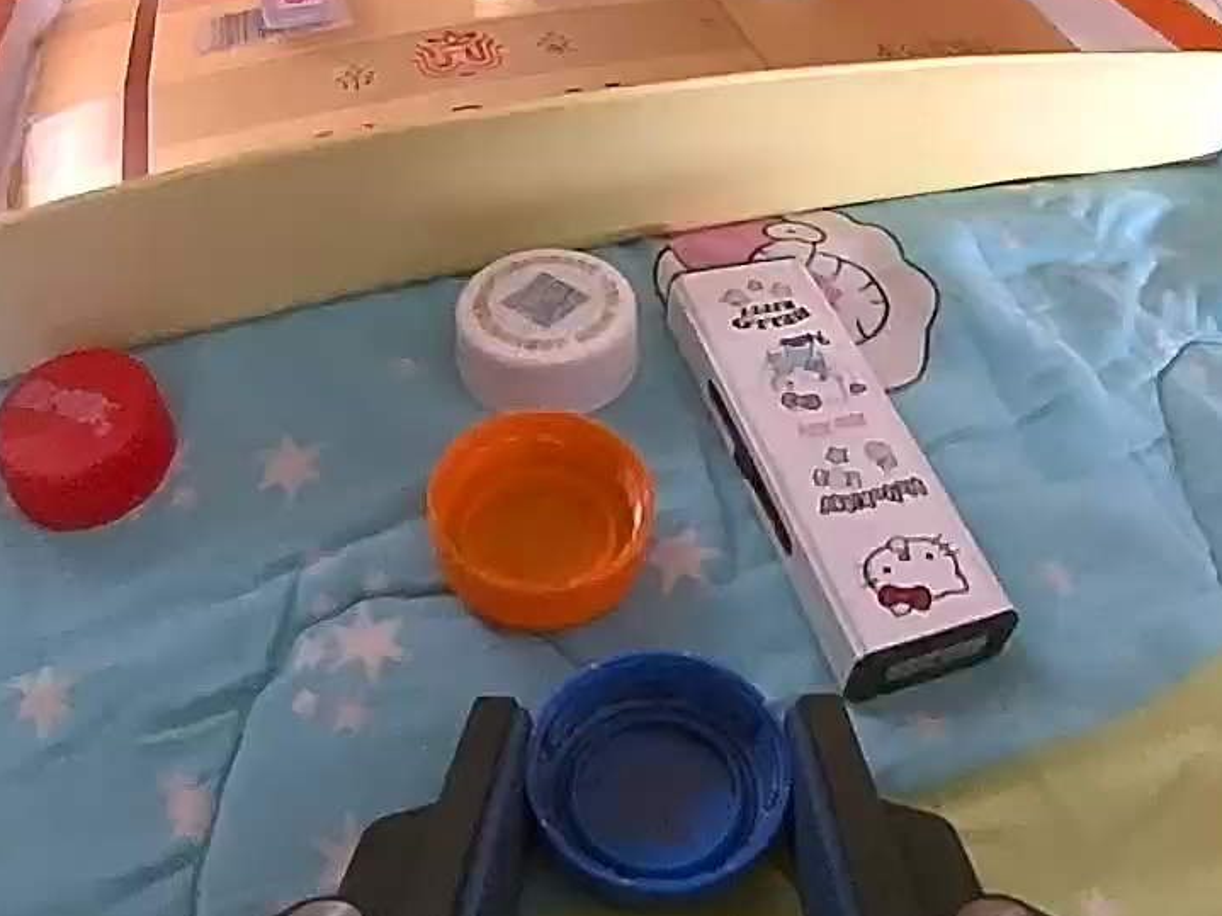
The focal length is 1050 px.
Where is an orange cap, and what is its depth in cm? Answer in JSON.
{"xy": [536, 500], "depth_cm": 14.3}
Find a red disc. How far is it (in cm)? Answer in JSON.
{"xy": [82, 430], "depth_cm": 14.0}
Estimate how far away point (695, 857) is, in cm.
11.4
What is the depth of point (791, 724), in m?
0.116
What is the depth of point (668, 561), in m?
0.148
